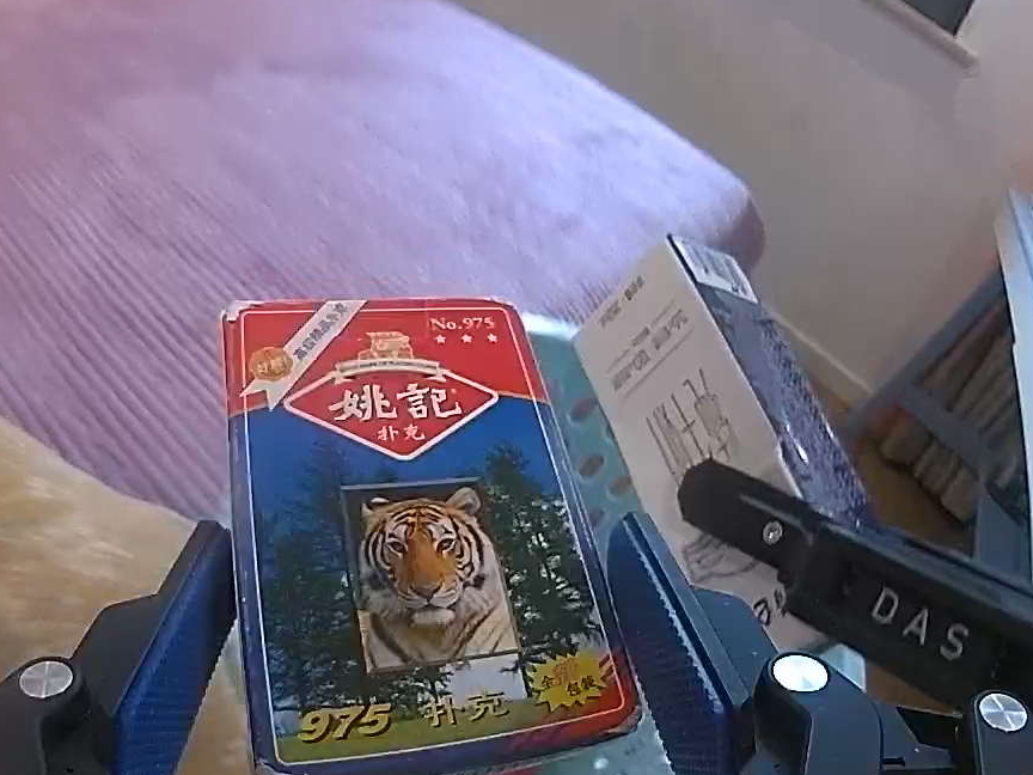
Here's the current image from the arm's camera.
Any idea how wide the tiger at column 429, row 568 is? 21mm
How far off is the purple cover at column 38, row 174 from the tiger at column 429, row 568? 622mm
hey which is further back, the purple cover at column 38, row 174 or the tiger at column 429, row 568 the purple cover
